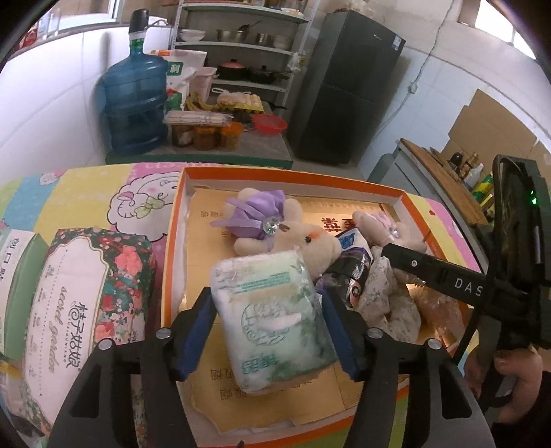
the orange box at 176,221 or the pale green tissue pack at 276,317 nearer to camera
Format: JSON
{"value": "pale green tissue pack"}
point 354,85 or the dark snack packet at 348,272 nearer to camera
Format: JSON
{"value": "dark snack packet at 348,272"}
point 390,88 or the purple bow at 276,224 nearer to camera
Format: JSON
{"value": "purple bow at 276,224"}
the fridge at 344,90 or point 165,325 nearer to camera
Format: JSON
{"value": "point 165,325"}
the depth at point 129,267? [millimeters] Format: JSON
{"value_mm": 100}
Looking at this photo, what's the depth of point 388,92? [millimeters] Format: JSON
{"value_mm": 1400}
